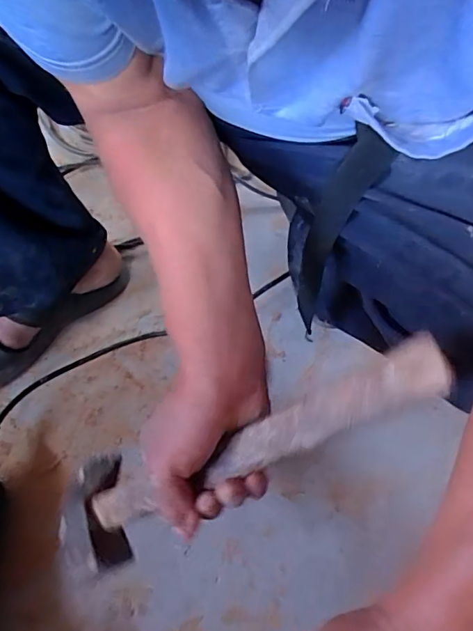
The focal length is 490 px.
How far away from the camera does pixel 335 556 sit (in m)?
0.506

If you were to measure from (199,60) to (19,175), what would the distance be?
263 millimetres

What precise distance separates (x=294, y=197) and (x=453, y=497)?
0.278m

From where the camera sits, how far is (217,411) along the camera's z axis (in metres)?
0.321

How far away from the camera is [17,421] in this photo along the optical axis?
595 millimetres

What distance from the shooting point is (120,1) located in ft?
0.854

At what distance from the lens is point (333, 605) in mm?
480

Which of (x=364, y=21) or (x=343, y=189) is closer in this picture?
(x=364, y=21)

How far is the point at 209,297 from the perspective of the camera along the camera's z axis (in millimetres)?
340

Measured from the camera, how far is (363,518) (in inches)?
20.57

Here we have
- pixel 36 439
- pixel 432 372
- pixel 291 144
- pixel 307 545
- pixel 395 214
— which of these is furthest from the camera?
pixel 36 439

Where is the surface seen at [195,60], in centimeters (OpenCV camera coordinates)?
(-2.2, -14.0, 26.8)

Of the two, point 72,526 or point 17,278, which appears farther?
point 17,278

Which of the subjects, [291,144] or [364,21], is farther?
[291,144]

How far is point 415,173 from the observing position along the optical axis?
37.0cm

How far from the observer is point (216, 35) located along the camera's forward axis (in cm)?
24.2

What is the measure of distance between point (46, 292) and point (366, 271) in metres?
0.362

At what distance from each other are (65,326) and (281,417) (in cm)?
44.1

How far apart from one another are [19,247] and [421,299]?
391 mm

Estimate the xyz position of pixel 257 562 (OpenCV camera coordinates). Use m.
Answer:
(0.021, 0.255, 0.504)

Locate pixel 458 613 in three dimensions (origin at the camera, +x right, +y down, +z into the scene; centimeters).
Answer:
(12.4, 16.7, 27.3)

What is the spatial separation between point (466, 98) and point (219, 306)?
0.190 metres

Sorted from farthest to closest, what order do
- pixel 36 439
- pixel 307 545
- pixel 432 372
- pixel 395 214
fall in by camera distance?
1. pixel 36 439
2. pixel 307 545
3. pixel 395 214
4. pixel 432 372
